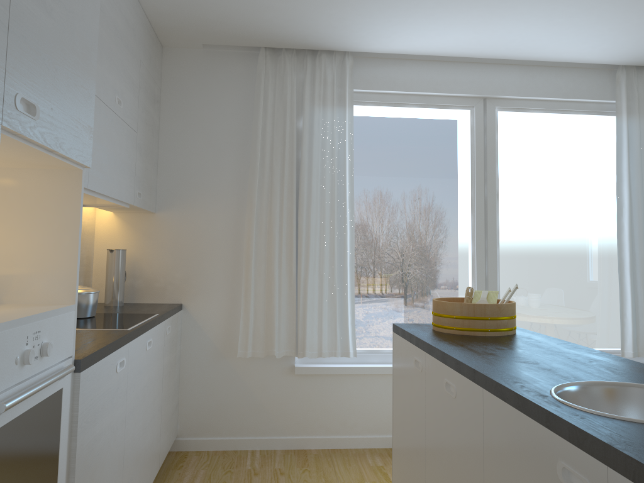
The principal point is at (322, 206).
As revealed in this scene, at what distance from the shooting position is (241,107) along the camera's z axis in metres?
3.87

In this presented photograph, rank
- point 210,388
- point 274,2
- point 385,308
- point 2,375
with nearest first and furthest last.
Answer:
1. point 2,375
2. point 274,2
3. point 210,388
4. point 385,308

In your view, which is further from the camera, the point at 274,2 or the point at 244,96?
the point at 244,96

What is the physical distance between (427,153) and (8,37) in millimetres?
3197

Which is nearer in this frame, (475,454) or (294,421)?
(475,454)

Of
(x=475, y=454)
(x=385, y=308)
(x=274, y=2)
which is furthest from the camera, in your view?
(x=385, y=308)

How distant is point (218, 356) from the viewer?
3707mm

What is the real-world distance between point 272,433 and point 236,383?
1.32 ft

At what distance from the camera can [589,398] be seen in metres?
1.50

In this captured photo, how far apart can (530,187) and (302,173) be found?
1.70 meters

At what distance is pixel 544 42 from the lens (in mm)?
3655

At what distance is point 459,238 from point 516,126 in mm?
944

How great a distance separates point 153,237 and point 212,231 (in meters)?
0.39

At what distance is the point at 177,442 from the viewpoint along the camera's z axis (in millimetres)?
3627

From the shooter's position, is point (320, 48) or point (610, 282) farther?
point (610, 282)

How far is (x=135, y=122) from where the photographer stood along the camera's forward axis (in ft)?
10.3

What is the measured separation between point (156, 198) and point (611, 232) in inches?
130

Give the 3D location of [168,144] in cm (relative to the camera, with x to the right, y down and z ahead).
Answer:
(-104, -42, 380)

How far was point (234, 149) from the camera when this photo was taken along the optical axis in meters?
3.84

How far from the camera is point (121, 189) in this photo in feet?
9.49

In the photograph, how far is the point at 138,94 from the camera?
3190 mm

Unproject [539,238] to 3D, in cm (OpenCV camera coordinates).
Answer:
(159, 24, 408)

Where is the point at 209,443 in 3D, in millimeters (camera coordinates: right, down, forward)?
(-740, 1551, 3647)
